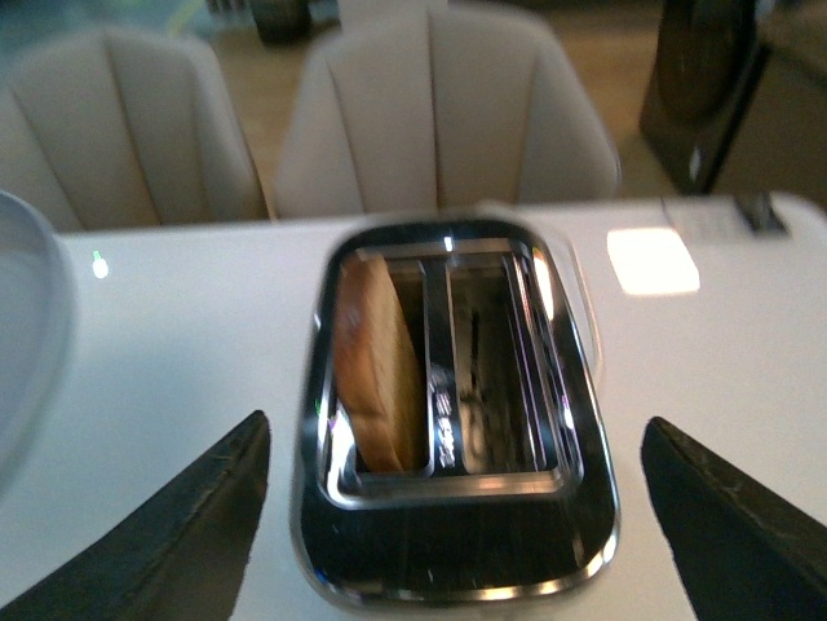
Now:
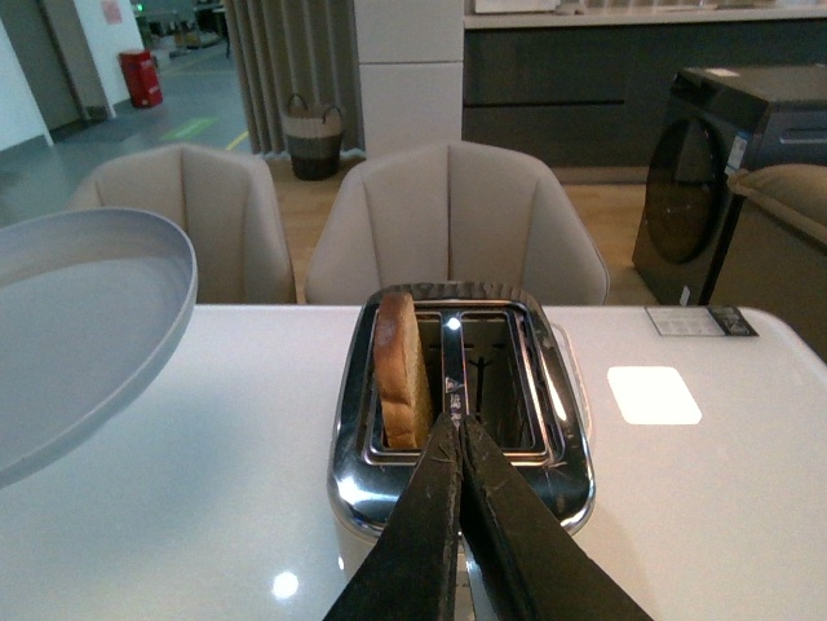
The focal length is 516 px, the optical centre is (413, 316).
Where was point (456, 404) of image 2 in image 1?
[445, 408]
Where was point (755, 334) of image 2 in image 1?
[788, 232]
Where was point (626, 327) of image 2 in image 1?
[640, 230]
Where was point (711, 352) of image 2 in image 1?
[738, 259]
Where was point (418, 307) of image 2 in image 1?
[394, 259]
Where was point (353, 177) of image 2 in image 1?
[317, 63]
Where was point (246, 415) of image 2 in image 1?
[217, 366]
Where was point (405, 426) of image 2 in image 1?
[381, 443]
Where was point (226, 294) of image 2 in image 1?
[190, 208]
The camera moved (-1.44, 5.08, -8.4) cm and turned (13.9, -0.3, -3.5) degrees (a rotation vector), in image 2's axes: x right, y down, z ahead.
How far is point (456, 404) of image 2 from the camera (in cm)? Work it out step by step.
In image 1: (445, 408)
Lens distortion: small
Without the rotation = (445, 408) rotated by (-13.9, 0.3, 3.5) degrees = (440, 548)
Parallax in y = 548 - 404 = 144 px
Pixels from centre = 548 - 316 = 232 px
Depth = (focal length * move down - pixels from centre * move ahead) / parallax = (516 * 5.08 - 232 * (-8.4)) / 144 = (2621.28 - (-1948.8)) / 144 = 4570.08 / 144 = 31.7 cm
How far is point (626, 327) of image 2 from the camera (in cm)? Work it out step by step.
In image 1: (640, 230)
Lens distortion: small
Without the rotation = (640, 230) rotated by (-13.9, 0.3, 3.5) degrees = (643, 370)
Parallax in y = 370 - 327 = 43 px
Pixels from centre = 370 - 316 = 54 px
Depth = (focal length * move down - pixels from centre * move ahead) / parallax = (516 * 5.08 - 54 * (-8.4)) / 43 = (2621.28 - (-453.6)) / 43 = 3074.88 / 43 = 71.5 cm
